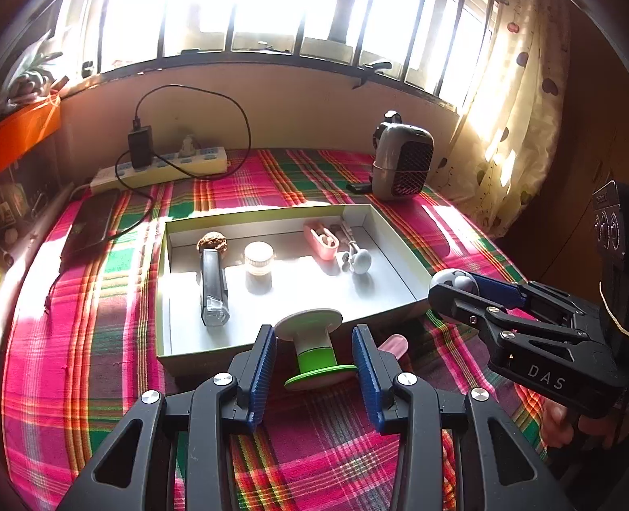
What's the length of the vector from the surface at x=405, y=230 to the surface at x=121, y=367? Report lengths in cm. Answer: 37.6
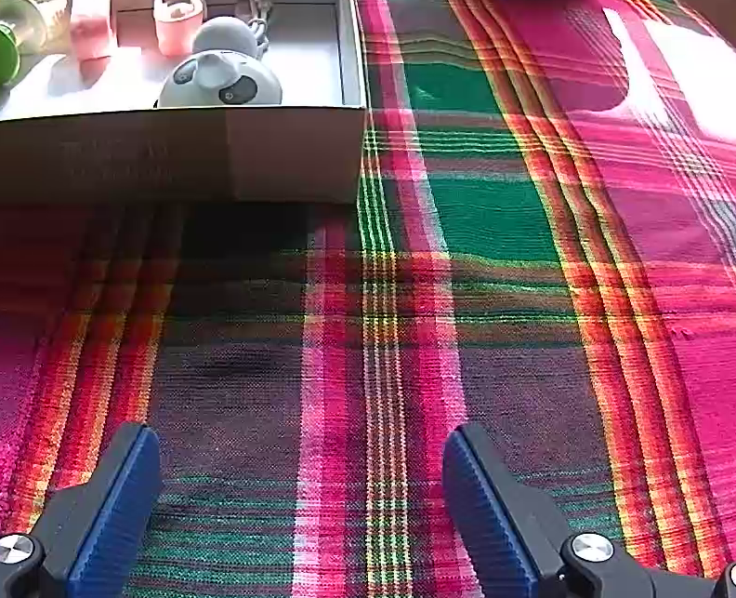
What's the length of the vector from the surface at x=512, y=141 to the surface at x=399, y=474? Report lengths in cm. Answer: 13.2
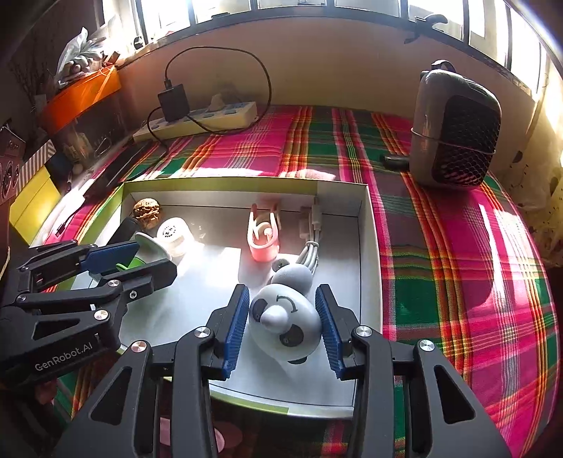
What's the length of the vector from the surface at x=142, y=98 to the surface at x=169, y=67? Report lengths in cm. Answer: 12.5
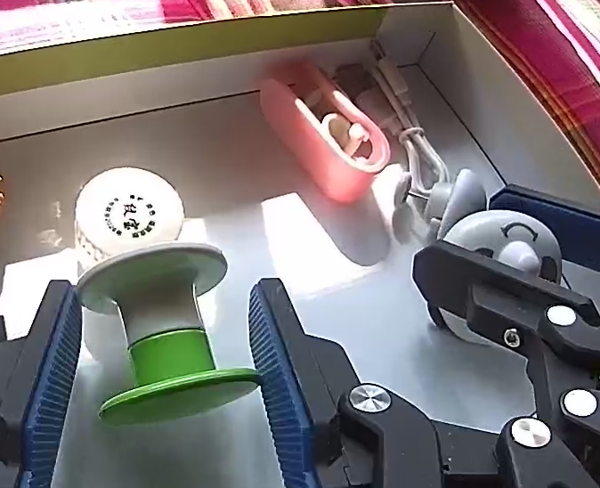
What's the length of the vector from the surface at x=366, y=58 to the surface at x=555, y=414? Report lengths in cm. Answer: 14.6
